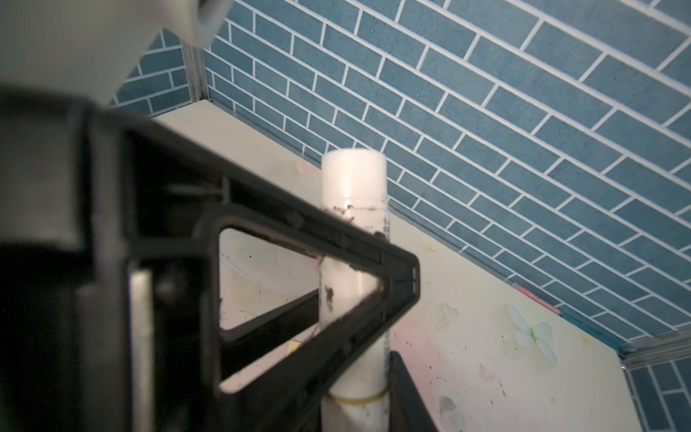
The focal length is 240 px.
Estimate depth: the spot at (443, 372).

approximately 38.9 centimeters

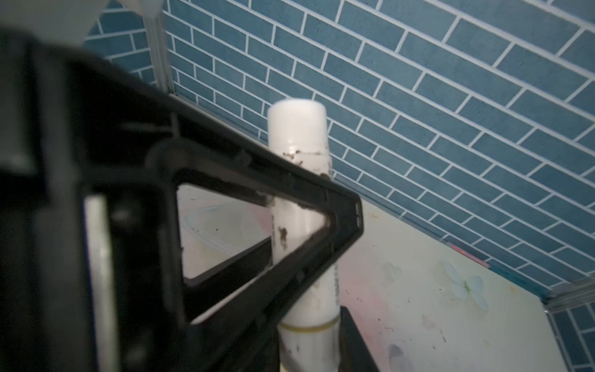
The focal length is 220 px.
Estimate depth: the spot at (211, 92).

approximately 64.4 centimeters

